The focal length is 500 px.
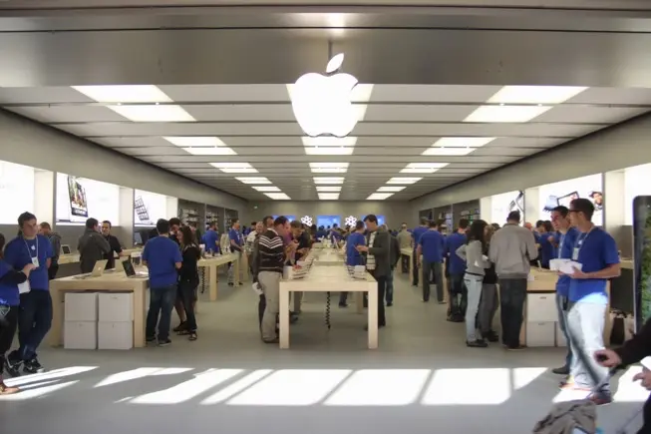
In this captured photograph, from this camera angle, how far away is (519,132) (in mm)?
9406

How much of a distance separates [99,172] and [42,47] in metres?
7.56

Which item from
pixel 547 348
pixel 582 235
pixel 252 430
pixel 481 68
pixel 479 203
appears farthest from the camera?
pixel 479 203

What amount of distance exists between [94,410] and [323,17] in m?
3.39

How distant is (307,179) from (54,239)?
9993mm

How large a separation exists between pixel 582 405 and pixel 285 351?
166 inches

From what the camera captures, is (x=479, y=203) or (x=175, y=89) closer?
(x=175, y=89)

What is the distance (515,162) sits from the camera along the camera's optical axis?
1363 centimetres

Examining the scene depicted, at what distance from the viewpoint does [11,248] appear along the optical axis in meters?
4.54

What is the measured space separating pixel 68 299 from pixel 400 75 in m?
4.48

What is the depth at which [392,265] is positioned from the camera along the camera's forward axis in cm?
833

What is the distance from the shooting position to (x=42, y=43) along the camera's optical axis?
13.5ft

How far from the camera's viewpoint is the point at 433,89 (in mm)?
6504

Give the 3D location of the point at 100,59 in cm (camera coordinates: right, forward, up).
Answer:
(-204, 456, 143)

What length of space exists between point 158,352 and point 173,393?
162 centimetres

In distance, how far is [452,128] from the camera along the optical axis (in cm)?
895

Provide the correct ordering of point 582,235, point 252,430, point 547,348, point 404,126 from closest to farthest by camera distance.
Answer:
point 252,430 → point 582,235 → point 547,348 → point 404,126

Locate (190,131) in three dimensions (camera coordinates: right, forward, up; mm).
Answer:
(-2467, 9242, 1572)

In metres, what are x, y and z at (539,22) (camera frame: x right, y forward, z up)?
(1.54, 3.63, 1.40)

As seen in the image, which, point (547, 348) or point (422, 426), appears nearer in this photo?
point (422, 426)

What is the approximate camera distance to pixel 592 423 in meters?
1.79

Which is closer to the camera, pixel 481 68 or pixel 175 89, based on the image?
pixel 481 68

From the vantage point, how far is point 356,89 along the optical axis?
6.41 m
